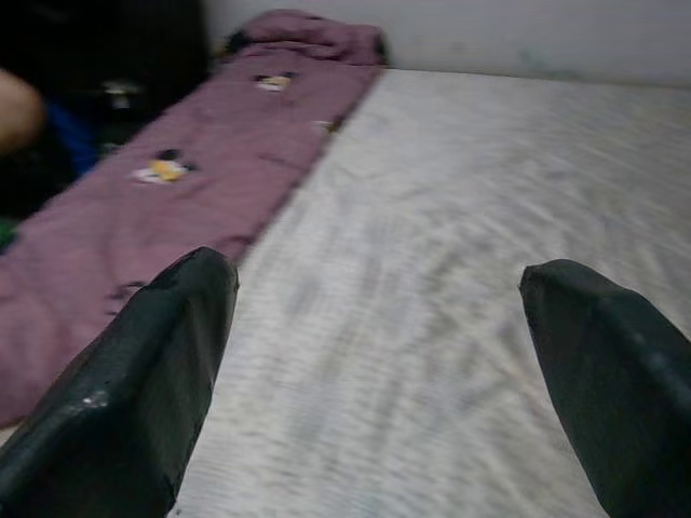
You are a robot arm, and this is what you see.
Q: How far does the point at x=590, y=350 lie from the point of view of this shot?
A: 3.0 inches
Q: So is the point at x=248, y=356 further from the camera than 30 inches, would you say? True or false?
A: False
Q: I'd like the distance from the camera to the point at x=236, y=111.
A: 40.4 inches
Q: Find the distance between the point at x=224, y=296 and the camera.
A: 3.6 inches
Q: Depth of the point at x=452, y=164 from the viewer?
A: 34.3 inches
Q: Could you tell me how far apart the point at x=248, y=356 and the point at x=224, y=296 really are?
A: 18.2 inches
Q: The point at x=384, y=353 is how far from the point at x=452, y=164?
A: 19.1 inches
Q: Is the point at x=476, y=404 nearer than 50 inches to the camera or not? True or false?
A: True
